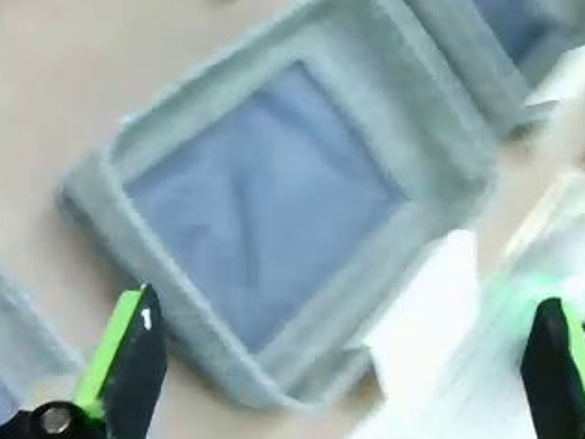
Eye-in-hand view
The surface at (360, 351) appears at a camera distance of 47.5 centimeters.
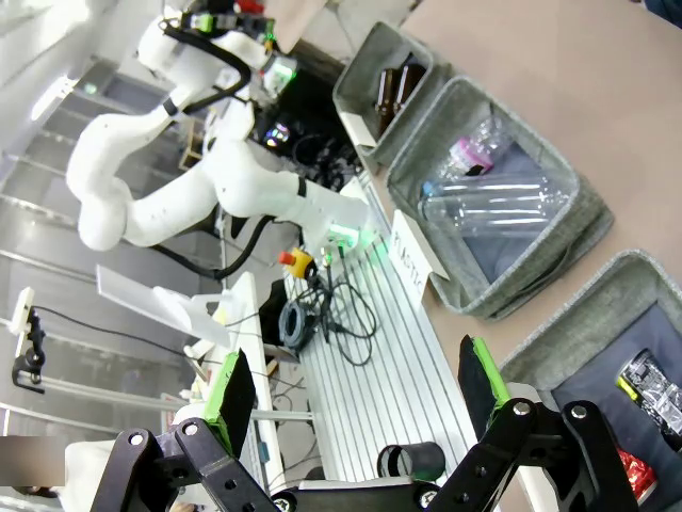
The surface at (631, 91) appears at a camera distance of 37.5 centimeters.
